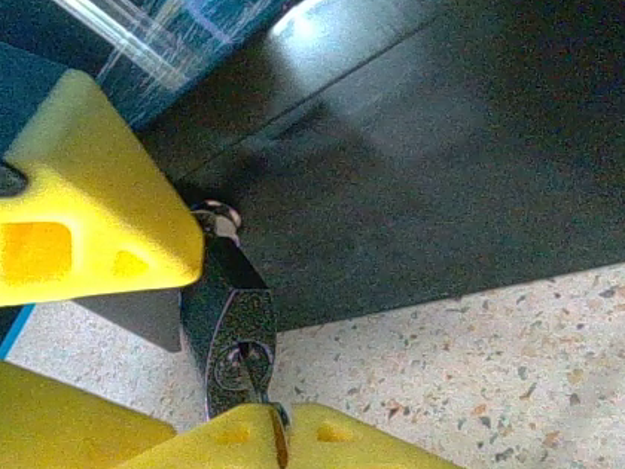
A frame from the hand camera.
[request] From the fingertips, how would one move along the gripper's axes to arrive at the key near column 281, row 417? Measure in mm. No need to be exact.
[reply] 0 left, 9 up, 4 back
